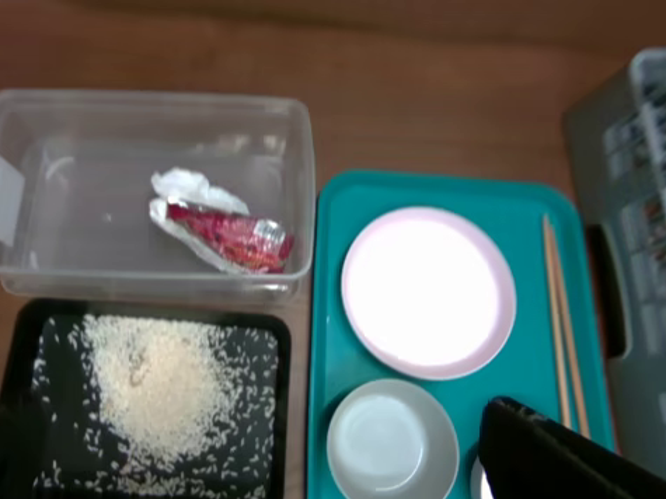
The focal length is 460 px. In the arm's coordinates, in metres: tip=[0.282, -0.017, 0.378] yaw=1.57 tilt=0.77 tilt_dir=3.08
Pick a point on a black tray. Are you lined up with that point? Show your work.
Black tray: pixel (46, 344)
Spot straight below the gripper: (241, 404)
Gap right in the picture ~ -0.203 m
Gap up in the picture ~ 0.058 m
Picture right, in the arm's axes = (cos(yaw), sin(yaw)) = (cos(1.57), sin(1.57)) = (0.001, 1.000)
Picture up, in the arm's axes = (-sin(yaw), cos(yaw)) = (-1.000, 0.001)
Move = gap right * picture right + gap up * picture up = -0.203 * (0.001, 1.000) + 0.058 * (-1.000, 0.001) = (-0.058, -0.203) m
Target = tip + move = (0.282, -0.017) + (-0.058, -0.203) = (0.224, -0.220) m
Length of the move = sqrt((-0.058)**2 + (-0.203)**2) = 0.211 m
Lined up (within 0.02 m)? 0.211 >= 0.02, so no
